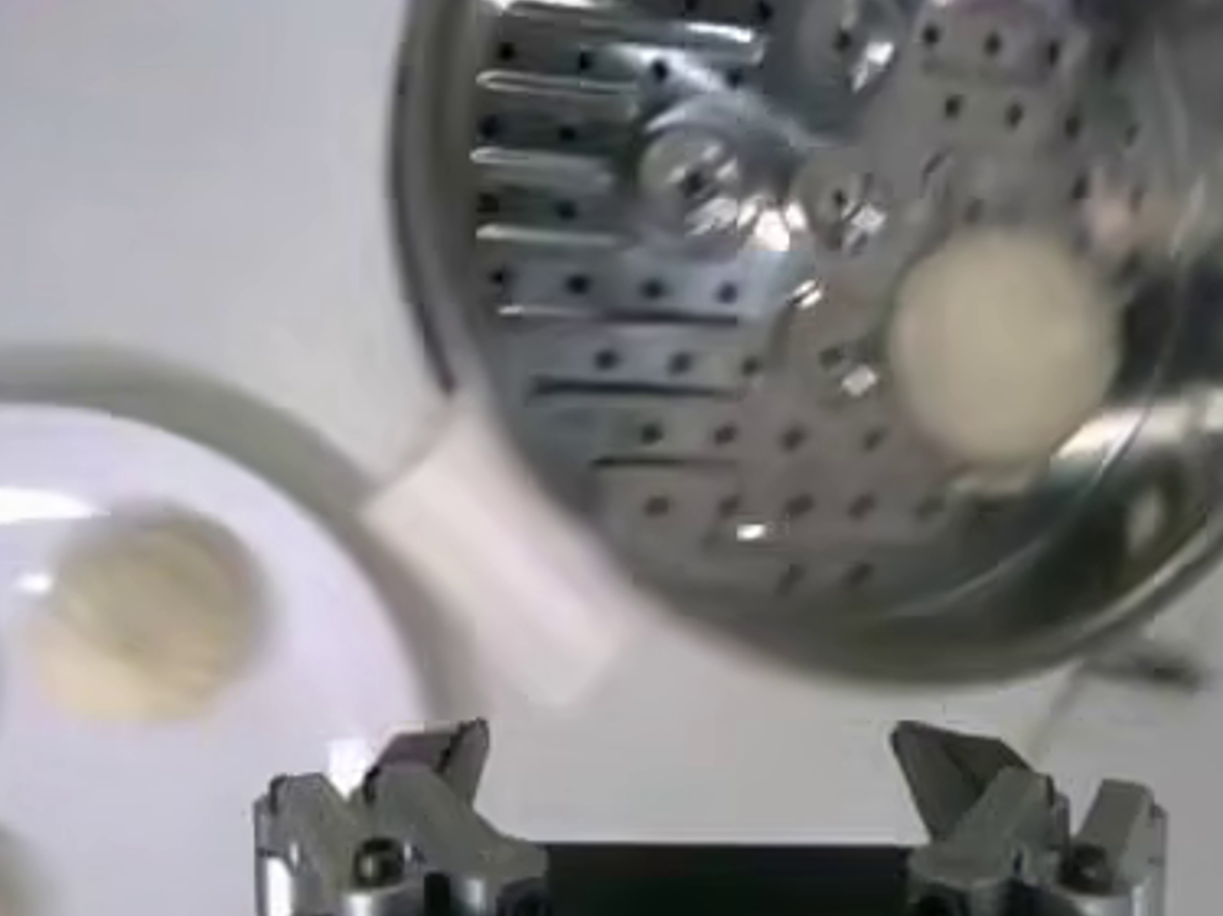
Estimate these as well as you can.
What's the baozi's width?
About 73 mm
distance from the steamer located at column 666, row 278 to the baozi located at column 999, row 337?
About 109 mm
camera to the baozi distance pls
About 344 mm
The steamer is how far from the camera?
About 348 mm
